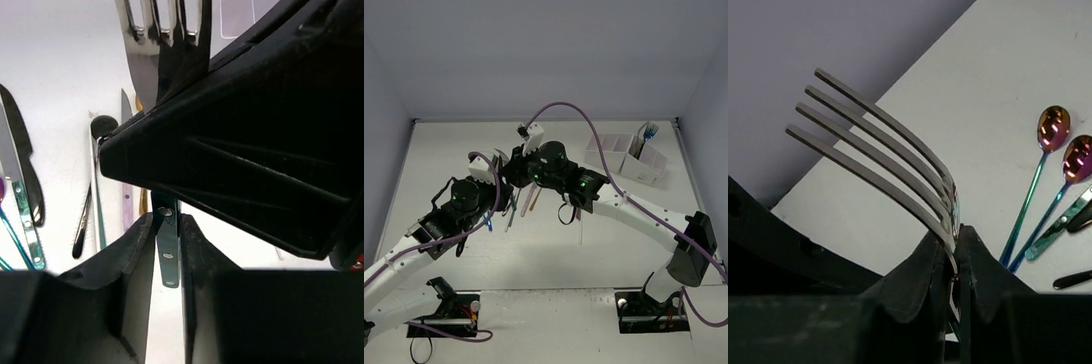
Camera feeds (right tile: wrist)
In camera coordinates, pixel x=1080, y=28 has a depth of 49.2cm.
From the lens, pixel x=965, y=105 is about 53.5cm away.
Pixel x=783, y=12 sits 52.0cm from the camera.
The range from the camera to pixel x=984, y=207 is 46.0cm.
